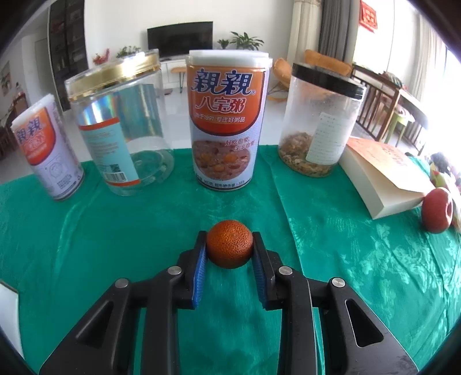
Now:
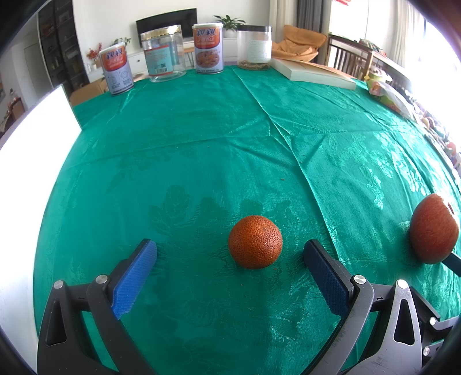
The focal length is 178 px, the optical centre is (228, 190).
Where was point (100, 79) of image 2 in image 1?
hidden
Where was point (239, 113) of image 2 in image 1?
out of view
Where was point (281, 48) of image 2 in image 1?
hidden
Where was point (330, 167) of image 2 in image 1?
out of view
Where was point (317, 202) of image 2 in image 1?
out of view
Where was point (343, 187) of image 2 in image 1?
out of view
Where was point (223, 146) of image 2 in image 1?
out of view
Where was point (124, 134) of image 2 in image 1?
out of view
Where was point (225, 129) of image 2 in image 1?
out of view
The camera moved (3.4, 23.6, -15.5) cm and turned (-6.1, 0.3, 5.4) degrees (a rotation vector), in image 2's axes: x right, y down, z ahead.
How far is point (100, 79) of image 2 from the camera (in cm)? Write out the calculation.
In image 1: hidden, so can't triangulate
Depth by eye ~ 162.9 cm
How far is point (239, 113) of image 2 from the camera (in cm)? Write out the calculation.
In image 1: out of view, so can't triangulate
Depth by eye ~ 21.0 cm
